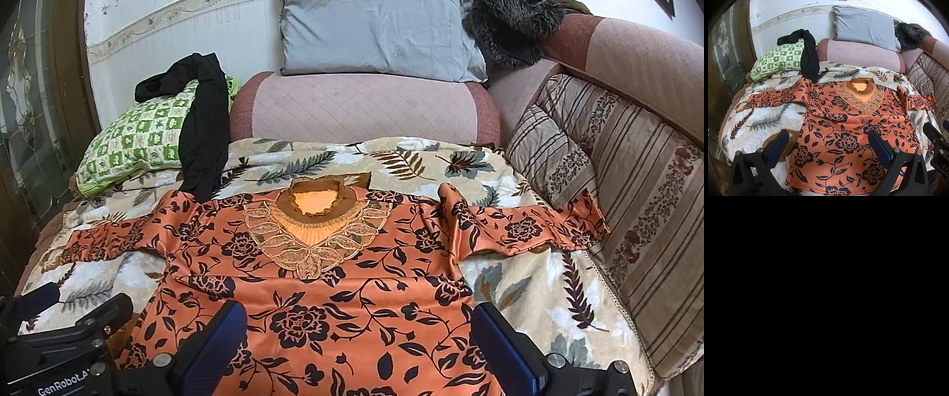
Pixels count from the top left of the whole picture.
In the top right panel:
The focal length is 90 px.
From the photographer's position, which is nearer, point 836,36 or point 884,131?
point 884,131

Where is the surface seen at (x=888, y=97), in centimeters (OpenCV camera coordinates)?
(31.8, -3.2, 40.8)

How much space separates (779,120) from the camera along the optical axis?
12.52 inches

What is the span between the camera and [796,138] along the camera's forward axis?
0.889ft

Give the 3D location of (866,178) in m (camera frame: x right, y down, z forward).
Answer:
(0.104, 0.200, 0.173)

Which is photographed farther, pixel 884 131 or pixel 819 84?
pixel 819 84

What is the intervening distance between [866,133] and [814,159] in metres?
0.182

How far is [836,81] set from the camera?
18.70 inches

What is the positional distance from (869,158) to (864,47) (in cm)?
71.6

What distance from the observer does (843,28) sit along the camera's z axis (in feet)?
1.833

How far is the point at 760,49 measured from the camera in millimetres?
760

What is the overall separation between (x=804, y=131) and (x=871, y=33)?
0.835m

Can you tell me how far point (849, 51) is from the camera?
587 mm

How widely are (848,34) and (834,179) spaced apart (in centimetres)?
86.6

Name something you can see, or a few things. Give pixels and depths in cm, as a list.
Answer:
- leaf-print blanket [757, 120]: 31.0 cm

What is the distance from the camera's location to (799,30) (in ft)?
1.770

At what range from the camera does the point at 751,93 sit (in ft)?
1.439

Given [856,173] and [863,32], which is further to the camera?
[863,32]
